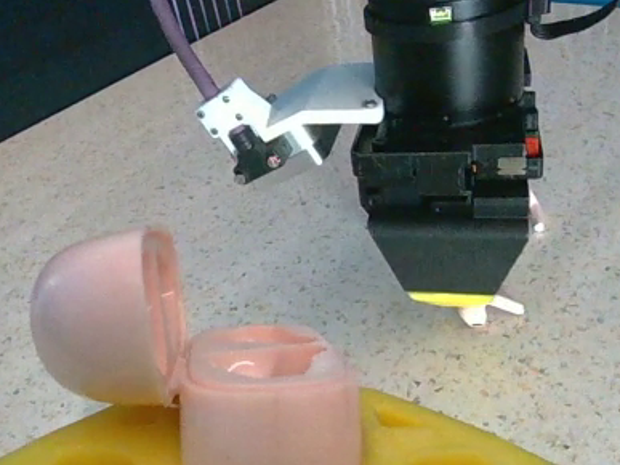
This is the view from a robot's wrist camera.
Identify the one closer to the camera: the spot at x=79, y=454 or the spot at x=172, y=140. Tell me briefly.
Going with the spot at x=79, y=454.
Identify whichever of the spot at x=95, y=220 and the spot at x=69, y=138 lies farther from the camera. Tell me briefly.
The spot at x=69, y=138 is the more distant one.
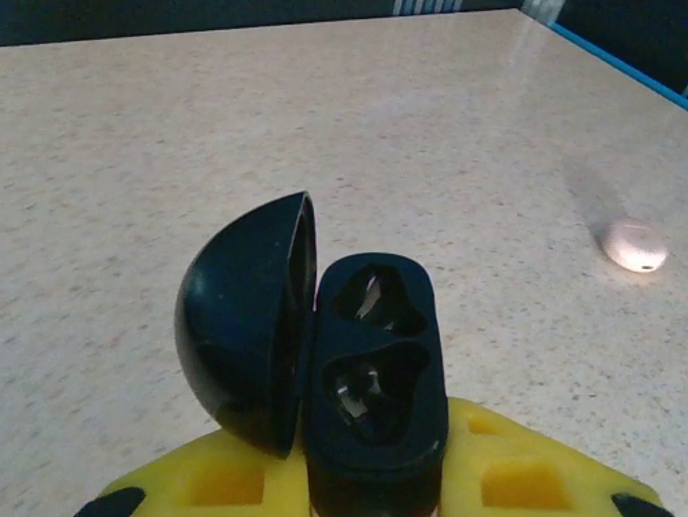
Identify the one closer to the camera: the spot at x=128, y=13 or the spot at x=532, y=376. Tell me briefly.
Going with the spot at x=532, y=376.
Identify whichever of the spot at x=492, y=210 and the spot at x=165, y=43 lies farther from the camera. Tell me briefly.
The spot at x=165, y=43 is the more distant one.
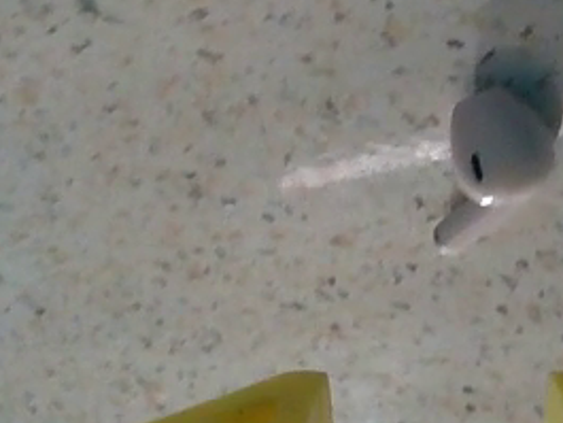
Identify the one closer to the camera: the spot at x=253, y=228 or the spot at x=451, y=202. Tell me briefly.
Going with the spot at x=451, y=202.
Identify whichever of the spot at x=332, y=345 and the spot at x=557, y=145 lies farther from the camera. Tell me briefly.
The spot at x=332, y=345 is the more distant one.
